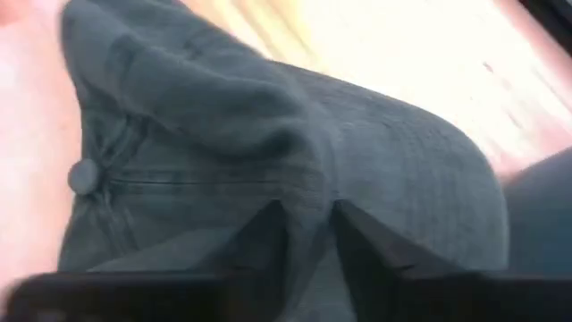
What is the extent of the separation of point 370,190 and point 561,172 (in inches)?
5.25

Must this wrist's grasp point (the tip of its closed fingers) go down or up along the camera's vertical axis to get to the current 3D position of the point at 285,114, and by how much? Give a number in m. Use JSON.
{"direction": "up", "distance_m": 0.038}

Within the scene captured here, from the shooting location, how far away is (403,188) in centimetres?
13.1

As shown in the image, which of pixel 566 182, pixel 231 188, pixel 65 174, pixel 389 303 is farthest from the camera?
pixel 566 182

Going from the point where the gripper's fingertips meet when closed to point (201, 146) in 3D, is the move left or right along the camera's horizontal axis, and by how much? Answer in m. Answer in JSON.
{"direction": "left", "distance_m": 0.046}

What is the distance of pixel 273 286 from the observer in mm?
74

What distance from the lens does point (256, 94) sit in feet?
0.393

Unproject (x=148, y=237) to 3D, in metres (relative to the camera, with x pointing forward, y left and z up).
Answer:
(0.120, 0.056, -0.031)

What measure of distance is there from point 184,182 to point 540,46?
0.258 metres

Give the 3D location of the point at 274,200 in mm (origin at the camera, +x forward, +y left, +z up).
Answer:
(103, 3, -13)

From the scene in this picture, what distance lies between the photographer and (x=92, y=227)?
12.5 centimetres

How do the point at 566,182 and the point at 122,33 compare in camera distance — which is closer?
the point at 122,33

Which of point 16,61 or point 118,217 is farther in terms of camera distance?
point 16,61

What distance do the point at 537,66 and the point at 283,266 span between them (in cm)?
23.2

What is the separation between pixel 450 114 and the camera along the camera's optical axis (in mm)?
181

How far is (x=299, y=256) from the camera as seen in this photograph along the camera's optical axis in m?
0.102

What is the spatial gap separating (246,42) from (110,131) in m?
0.094

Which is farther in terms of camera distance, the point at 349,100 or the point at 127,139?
the point at 349,100

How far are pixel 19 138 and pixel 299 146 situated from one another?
143 millimetres

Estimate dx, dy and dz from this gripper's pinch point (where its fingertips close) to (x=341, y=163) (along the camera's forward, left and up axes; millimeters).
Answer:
(21, -15, 18)

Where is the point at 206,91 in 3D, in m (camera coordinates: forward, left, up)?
(0.120, 0.032, 0.030)

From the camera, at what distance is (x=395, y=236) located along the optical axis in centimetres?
7.5

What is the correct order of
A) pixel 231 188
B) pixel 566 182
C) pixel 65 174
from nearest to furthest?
1. pixel 231 188
2. pixel 65 174
3. pixel 566 182

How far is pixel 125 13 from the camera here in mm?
135

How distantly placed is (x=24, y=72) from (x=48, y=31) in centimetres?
2.7

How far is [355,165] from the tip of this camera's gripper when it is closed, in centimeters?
3.6

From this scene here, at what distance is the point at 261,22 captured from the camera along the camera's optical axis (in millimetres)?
182
